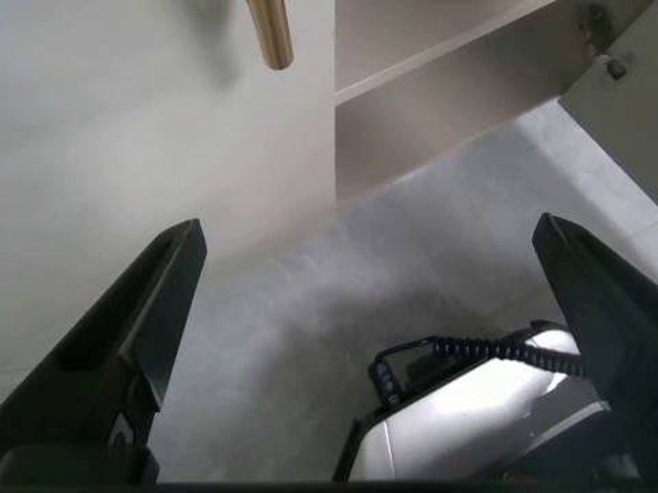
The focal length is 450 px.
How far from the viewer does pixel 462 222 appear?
2.363 feet

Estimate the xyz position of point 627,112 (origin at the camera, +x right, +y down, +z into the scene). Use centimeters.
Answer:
(38.0, -17.0, 55.6)

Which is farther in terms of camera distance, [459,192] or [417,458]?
[459,192]

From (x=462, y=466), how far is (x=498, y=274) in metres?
0.335

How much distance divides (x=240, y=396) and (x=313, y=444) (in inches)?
5.18

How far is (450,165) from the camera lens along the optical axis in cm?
74.4

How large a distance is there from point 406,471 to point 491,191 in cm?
46.7

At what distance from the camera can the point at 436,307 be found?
0.696m

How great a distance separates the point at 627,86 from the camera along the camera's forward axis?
53.3cm

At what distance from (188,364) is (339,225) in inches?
12.59

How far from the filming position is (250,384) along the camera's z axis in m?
0.683

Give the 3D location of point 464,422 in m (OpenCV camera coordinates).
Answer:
(0.140, 0.182, 0.455)

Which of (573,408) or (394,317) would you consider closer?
(573,408)

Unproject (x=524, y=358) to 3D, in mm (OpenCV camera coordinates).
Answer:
(196, 112, 441)

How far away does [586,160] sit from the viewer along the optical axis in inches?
28.82

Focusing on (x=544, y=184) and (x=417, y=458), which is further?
(x=544, y=184)

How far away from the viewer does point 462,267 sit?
27.81 inches

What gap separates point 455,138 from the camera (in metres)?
0.567

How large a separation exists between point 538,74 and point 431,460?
490mm

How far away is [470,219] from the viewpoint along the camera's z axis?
0.720 meters

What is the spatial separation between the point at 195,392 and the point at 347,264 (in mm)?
303
